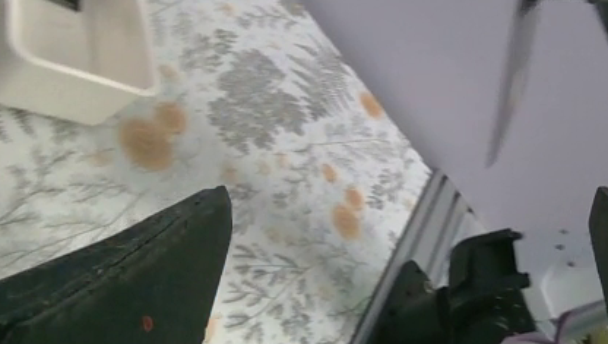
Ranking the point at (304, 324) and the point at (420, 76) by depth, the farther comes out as the point at (420, 76).
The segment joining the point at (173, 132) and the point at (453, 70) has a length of 400 mm.
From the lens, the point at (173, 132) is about 535 mm away.
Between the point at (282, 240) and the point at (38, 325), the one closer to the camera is the point at (38, 325).
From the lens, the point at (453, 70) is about 786 mm away.
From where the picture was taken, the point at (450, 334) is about 533 mm away.
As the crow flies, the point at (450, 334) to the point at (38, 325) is 492 mm.
